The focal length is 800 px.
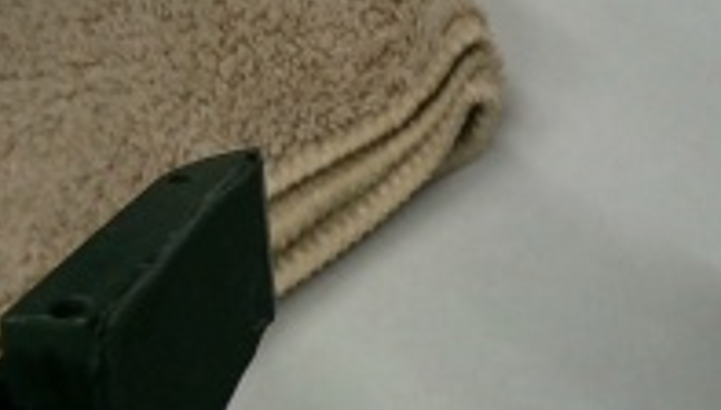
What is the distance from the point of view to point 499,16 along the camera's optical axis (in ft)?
0.579

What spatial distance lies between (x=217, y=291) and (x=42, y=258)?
9.1 cm

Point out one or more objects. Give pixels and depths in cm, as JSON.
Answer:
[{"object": "towel", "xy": [144, 64], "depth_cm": 18.5}]

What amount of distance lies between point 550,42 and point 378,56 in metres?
0.038

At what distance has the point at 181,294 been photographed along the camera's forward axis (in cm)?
7.9

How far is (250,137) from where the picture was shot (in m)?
0.166

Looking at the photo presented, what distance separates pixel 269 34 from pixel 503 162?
0.059 meters

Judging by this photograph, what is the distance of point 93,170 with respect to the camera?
0.175 meters

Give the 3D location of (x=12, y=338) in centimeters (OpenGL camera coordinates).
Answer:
(-2.7, -1.0, -7.0)

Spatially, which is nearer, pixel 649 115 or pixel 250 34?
pixel 649 115

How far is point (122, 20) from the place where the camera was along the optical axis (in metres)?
0.194

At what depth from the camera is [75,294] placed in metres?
0.074

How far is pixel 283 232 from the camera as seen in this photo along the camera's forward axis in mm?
158

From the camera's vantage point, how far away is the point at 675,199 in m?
0.142

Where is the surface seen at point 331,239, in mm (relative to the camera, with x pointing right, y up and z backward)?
(-5, -6, -159)

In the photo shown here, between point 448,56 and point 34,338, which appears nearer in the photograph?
point 34,338

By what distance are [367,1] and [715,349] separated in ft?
0.327

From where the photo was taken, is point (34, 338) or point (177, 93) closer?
point (34, 338)
